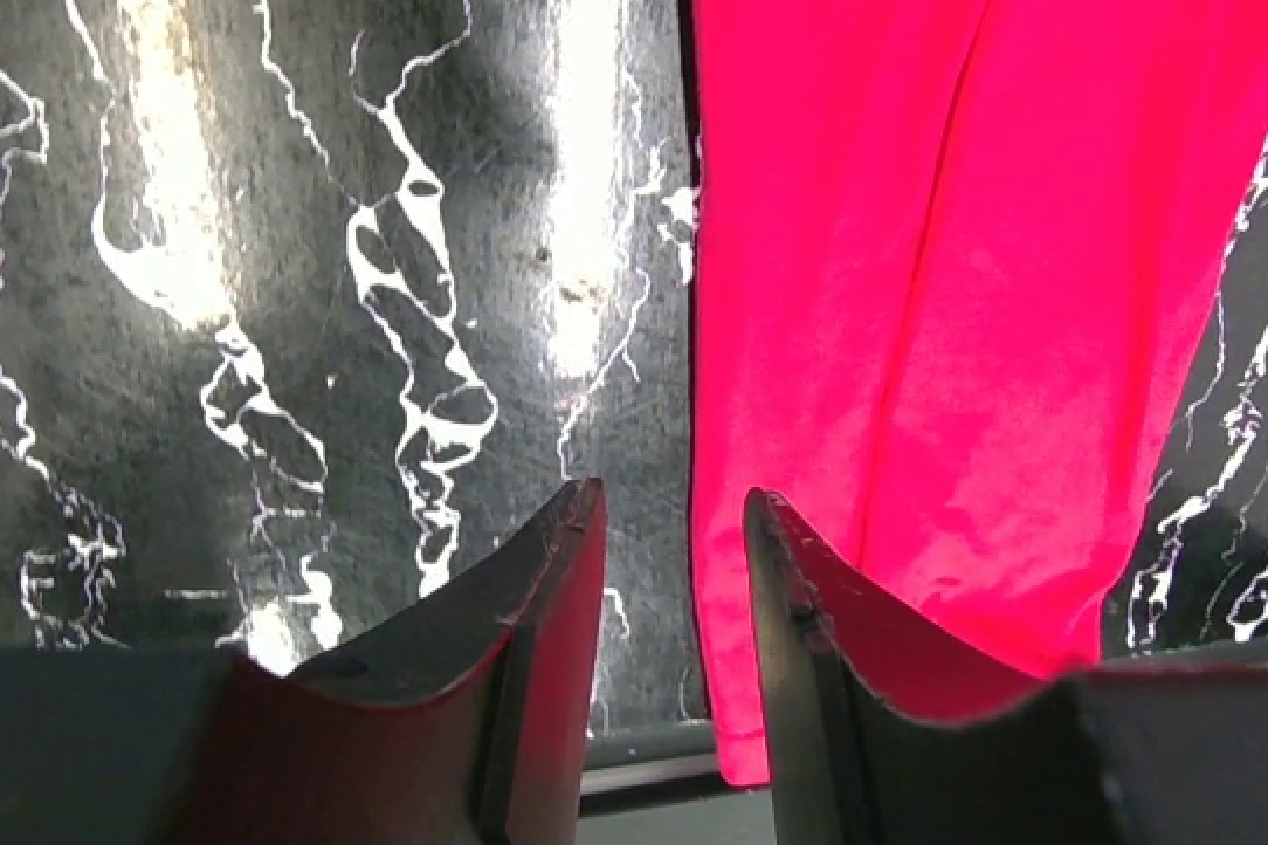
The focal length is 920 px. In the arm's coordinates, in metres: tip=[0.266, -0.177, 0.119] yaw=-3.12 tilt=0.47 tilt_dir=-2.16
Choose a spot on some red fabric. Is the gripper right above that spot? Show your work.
Red fabric: at (997, 40)
Spot straight below the gripper: (564, 278)
Error right in the picture ≈ 0.111 m
Error up in the picture ≈ 0.059 m
Picture right, in the arm's axes = (cos(yaw), sin(yaw)) = (cos(-3.12), sin(-3.12)) = (-1.000, -0.022)
Picture up, in the arm's axes = (-sin(yaw), cos(yaw)) = (0.022, -1.000)
Move = error right × picture right + error up × picture up = 0.111 × (-1.000, -0.022) + 0.059 × (0.022, -1.000) = (-0.110, -0.061) m
New position = tip + move = (0.266, -0.177) + (-0.110, -0.061) = (0.156, -0.238) m
Length of the move = √((-0.110)² + (-0.061)²) = 0.126 m
Lined up (within 0.02 m)? 0.126 ≥ 0.02, so no
